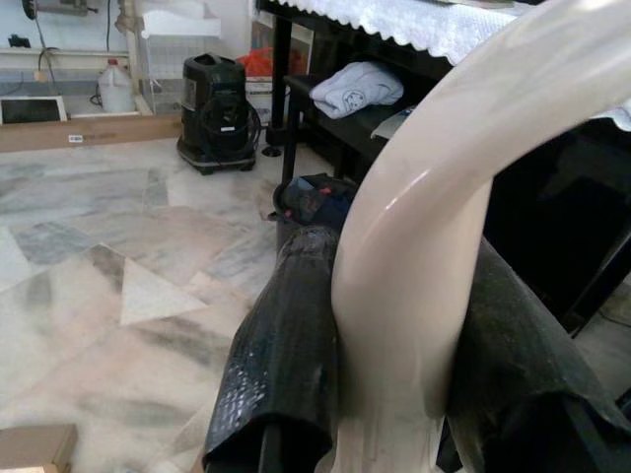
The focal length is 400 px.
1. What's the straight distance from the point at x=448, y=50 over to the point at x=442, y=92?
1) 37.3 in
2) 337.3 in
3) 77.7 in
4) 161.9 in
1
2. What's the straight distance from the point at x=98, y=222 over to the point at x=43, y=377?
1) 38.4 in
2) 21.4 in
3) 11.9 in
2
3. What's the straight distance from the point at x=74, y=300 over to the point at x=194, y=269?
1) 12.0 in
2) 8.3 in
1
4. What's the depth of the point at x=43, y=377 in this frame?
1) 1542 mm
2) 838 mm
2
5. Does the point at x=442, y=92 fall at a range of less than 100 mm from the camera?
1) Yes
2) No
1
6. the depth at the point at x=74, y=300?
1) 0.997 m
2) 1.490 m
1
